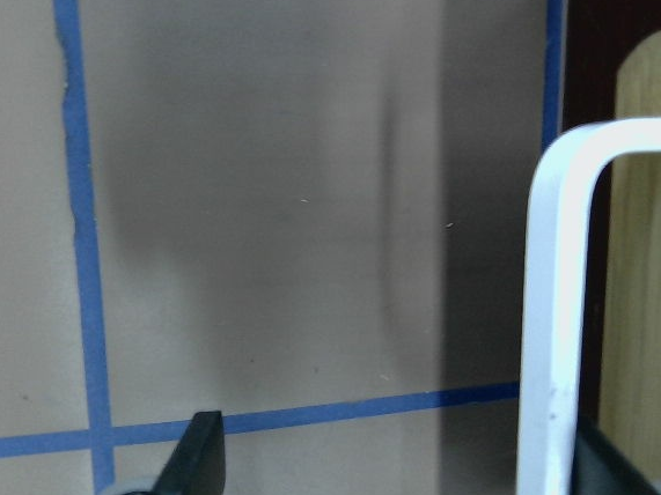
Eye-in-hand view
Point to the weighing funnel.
This photo doesn't show any weighing funnel.
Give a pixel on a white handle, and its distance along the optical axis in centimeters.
(555, 319), 13.4 cm
